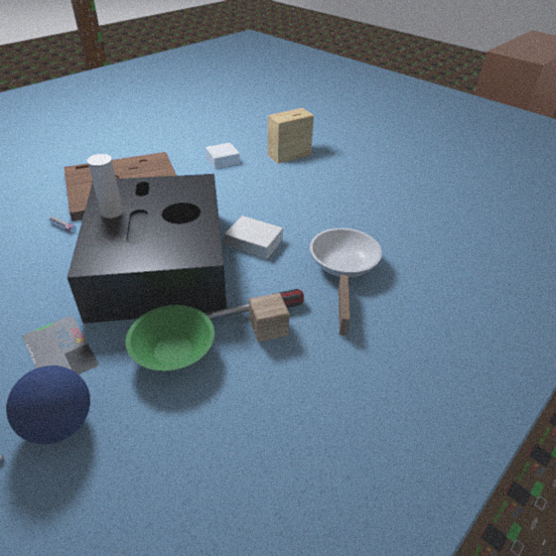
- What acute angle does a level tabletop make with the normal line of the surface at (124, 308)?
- 0°
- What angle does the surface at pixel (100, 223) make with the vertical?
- 90°
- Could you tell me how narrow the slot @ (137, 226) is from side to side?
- 2.2 centimeters
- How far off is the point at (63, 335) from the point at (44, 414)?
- 15.0 centimeters
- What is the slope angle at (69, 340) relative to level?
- 0°
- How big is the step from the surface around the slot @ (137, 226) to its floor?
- 0.5 centimeters
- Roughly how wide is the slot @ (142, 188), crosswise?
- 1.7 centimeters
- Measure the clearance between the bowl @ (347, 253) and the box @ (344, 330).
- 0.6 centimeters
